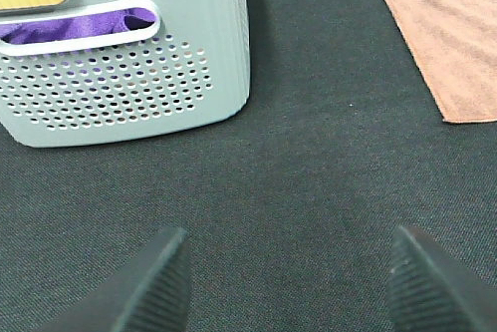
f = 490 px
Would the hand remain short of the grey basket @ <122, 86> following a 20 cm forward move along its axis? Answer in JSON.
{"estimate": true}
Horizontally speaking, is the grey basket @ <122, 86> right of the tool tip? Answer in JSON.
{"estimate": false}
